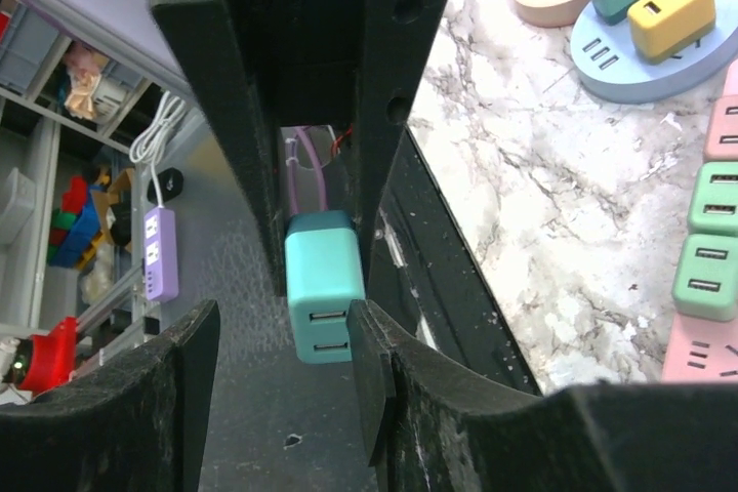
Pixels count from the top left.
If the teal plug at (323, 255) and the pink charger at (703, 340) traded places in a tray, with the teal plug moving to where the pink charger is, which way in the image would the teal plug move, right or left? right
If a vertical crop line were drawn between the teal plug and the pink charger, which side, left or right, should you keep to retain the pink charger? right
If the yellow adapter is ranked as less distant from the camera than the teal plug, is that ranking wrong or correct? wrong
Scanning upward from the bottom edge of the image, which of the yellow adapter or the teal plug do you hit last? the yellow adapter
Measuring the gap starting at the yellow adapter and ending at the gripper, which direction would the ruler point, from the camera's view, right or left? left
